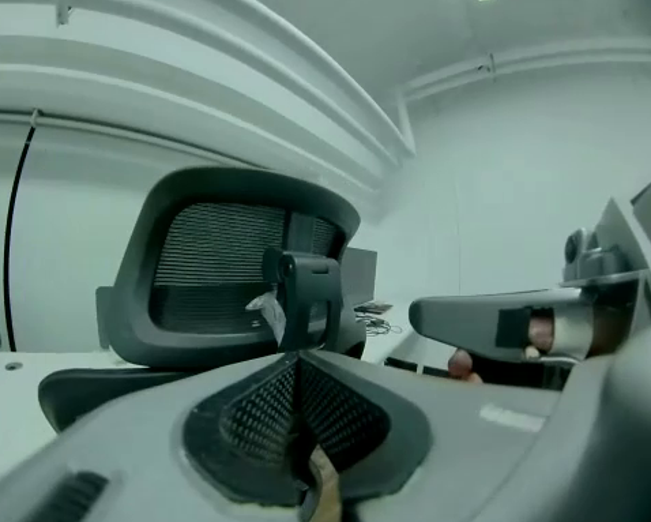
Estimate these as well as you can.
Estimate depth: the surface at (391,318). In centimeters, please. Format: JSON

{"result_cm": 139.7}

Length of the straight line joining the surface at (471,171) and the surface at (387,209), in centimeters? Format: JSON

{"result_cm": 88.2}

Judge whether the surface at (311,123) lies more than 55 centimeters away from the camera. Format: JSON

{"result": true}

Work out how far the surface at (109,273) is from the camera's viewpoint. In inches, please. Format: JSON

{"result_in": 24.9}

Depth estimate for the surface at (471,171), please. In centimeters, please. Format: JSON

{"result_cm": 161.0}

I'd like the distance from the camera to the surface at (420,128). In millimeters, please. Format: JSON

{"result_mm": 1880}

